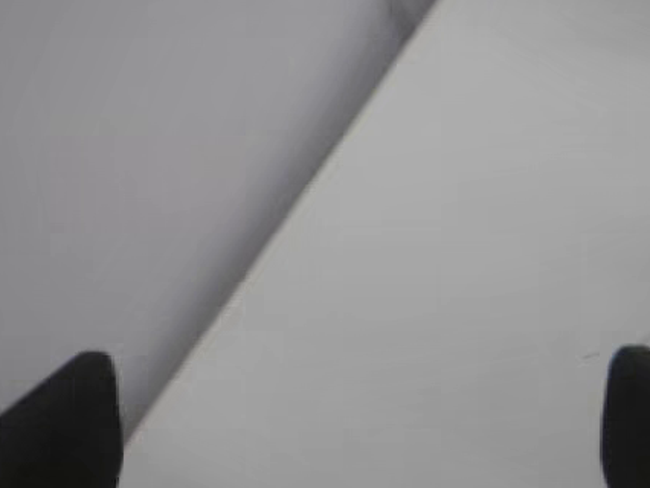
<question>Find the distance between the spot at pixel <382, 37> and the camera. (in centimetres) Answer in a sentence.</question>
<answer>The spot at pixel <382, 37> sits about 47.6 cm away.</answer>
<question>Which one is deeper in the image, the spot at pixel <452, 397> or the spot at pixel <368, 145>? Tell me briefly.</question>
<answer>The spot at pixel <368, 145>.</answer>
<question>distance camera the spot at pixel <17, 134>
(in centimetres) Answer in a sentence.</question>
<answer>The depth is 31.8 cm.</answer>
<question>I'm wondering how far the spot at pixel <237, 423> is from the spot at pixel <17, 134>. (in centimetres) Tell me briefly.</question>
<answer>Around 16.3 cm.</answer>
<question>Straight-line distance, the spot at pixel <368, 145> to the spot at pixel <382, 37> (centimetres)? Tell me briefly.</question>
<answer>Estimated: 8.9 cm.</answer>
